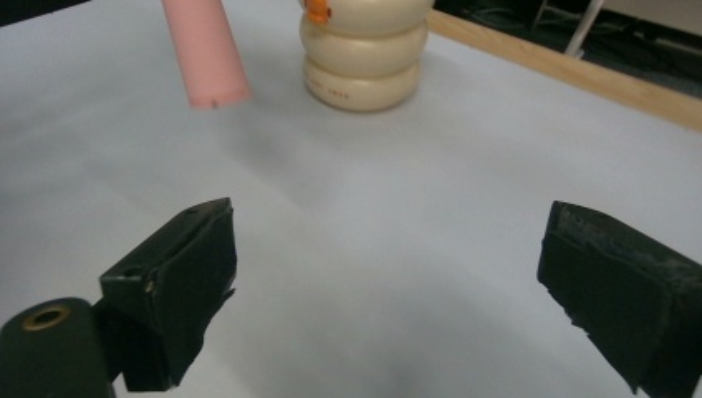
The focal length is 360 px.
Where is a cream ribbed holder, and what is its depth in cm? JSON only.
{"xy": [361, 35], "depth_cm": 24.8}
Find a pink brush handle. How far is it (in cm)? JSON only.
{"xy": [201, 32], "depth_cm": 15.5}
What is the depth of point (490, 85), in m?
0.33
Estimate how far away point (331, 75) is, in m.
0.28
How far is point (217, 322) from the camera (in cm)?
18.8
